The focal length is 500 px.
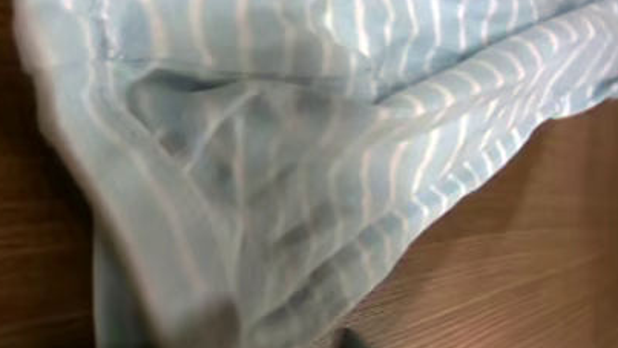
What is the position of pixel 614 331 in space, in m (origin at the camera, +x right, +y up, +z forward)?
(0.305, -0.159, 0.526)

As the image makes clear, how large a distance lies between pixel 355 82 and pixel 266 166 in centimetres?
3.4

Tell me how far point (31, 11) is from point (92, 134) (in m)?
0.023

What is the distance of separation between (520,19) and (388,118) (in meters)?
0.075

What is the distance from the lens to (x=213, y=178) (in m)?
0.110

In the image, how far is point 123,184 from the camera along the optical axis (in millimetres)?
92

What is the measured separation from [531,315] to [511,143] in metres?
0.158

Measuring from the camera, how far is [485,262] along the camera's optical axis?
244mm

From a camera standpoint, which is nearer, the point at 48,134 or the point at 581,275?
the point at 48,134

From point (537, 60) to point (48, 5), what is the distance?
157 millimetres

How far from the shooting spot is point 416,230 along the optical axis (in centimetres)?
17.6

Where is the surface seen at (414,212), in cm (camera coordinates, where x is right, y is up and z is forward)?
(3.5, -1.3, 17.2)

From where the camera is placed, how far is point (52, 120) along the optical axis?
0.084 meters

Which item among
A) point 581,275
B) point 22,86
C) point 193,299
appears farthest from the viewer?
point 581,275

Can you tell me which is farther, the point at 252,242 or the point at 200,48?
the point at 252,242

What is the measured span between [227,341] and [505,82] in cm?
12.1

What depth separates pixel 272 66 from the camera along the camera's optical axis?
11.3 centimetres

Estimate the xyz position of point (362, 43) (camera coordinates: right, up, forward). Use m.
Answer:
(0.014, 0.034, 0.132)

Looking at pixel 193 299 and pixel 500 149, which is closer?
pixel 193 299

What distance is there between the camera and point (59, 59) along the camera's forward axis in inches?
3.19

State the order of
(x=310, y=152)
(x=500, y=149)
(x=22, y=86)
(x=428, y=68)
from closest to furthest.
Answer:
(x=22, y=86) → (x=310, y=152) → (x=428, y=68) → (x=500, y=149)

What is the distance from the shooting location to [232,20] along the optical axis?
103mm

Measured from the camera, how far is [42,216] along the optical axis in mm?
90
